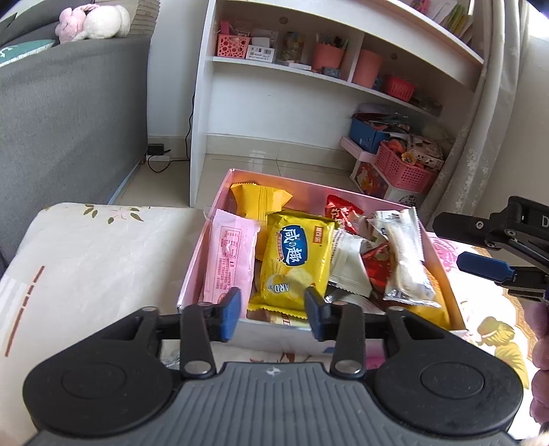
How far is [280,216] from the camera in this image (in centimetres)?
21.6

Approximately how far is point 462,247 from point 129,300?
1.623ft

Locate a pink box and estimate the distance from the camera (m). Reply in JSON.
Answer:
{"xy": [191, 274], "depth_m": 0.179}

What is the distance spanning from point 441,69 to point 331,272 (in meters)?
0.779

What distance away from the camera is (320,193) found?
310mm

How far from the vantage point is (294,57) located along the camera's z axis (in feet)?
2.538

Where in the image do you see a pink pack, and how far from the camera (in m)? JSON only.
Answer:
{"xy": [228, 257], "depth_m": 0.196}

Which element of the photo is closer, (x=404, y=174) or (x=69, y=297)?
(x=69, y=297)

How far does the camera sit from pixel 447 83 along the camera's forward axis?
757 mm

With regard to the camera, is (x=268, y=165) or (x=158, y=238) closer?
(x=158, y=238)

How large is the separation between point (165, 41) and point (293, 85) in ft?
1.812

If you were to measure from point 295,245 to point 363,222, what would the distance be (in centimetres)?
11.9

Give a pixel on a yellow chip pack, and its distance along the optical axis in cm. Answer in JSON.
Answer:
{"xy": [295, 260], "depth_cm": 19.8}

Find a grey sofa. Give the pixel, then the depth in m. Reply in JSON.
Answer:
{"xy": [69, 113], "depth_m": 0.344}

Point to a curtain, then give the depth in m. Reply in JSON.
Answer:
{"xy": [480, 137], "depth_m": 0.558}

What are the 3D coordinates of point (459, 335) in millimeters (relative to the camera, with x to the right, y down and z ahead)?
(172, 93, 173)

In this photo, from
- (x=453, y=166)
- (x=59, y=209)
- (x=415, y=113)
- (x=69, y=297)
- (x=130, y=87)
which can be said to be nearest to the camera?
(x=69, y=297)

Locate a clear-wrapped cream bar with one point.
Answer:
[406,260]

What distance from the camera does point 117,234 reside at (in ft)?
0.787

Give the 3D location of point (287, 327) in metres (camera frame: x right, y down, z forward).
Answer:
(0.010, 0.061, 0.159)

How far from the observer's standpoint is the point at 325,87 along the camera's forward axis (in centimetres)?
94.9

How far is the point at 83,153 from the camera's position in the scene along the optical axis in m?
0.448

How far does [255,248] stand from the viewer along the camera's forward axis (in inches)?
8.47
